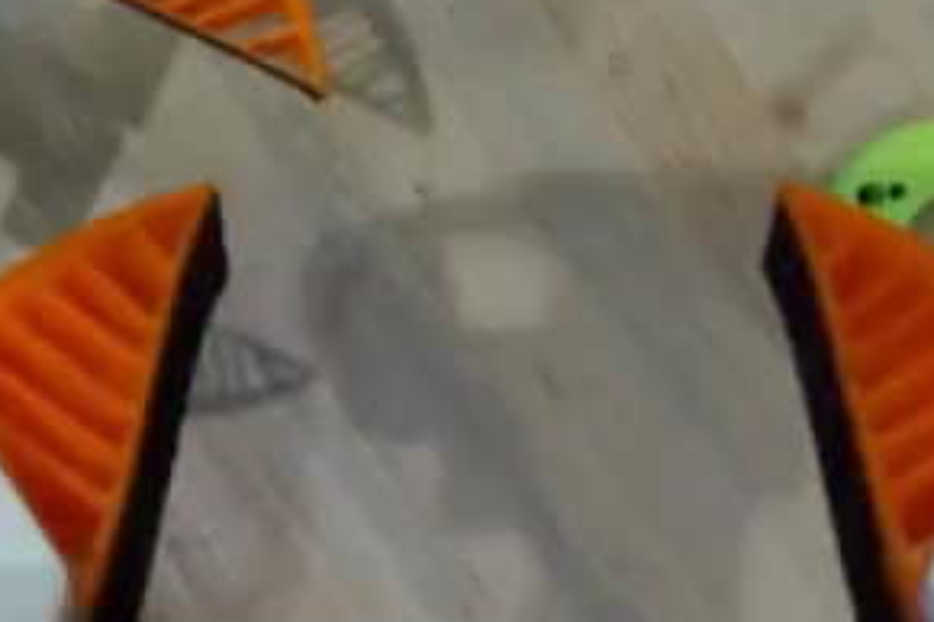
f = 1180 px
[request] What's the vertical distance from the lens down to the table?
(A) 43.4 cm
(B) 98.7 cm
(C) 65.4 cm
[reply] A
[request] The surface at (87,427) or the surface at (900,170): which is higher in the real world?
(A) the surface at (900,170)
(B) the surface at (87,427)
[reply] B
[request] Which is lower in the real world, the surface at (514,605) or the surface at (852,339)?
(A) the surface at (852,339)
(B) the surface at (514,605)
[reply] B
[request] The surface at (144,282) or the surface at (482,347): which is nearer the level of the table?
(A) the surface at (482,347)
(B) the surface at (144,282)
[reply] A
